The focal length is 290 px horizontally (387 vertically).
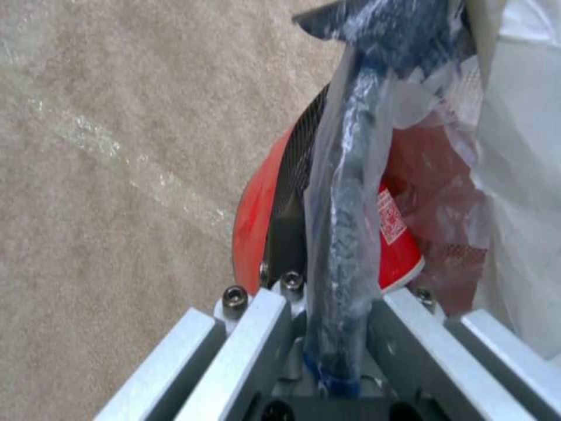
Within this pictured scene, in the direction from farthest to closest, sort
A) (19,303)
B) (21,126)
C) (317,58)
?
(317,58)
(21,126)
(19,303)

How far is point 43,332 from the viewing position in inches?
13.01

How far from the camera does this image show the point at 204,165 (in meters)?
0.463

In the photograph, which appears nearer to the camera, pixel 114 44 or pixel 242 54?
pixel 114 44

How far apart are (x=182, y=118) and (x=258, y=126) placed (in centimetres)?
13.0

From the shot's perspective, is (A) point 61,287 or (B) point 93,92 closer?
(A) point 61,287

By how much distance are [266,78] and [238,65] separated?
0.189 ft

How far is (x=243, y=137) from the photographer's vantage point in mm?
504

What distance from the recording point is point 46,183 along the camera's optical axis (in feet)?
1.238

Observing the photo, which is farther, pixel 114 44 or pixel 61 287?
pixel 114 44

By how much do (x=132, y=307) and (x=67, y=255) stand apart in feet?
0.309

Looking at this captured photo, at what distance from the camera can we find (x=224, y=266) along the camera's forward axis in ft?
1.396

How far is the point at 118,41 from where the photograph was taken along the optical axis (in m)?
0.476

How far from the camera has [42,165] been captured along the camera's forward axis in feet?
1.254

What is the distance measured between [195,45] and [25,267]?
1.201 ft

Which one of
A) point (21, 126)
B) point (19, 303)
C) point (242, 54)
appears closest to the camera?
point (19, 303)

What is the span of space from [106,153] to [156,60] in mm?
156

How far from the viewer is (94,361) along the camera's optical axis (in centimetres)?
33.9

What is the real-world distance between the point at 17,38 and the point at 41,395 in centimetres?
37.9

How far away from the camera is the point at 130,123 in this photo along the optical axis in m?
0.441

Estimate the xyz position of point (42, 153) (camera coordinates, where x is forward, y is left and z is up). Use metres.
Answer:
(0.386, 0.321, 0.057)

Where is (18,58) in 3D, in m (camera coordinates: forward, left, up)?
(0.413, 0.376, 0.164)

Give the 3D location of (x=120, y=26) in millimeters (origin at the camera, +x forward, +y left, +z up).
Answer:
(485, 270, 234)
